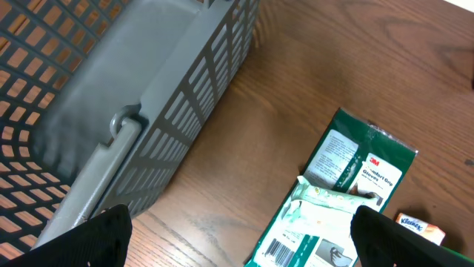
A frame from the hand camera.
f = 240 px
Which side edge of the image, left or right, would the green-and-white pack seen at column 361, row 159 reach first if pushed sideways along the shortest route out?
Answer:
Right.
If the gripper must move away from the green-and-white pack seen at column 361, row 159, should it shift right or left in this view?
Answer:
Left.
Which half, bottom or top, does the basket seen at column 119, row 67 occupy after the frame is given a three-quarter turn clockwise?
Answer:
Bottom.
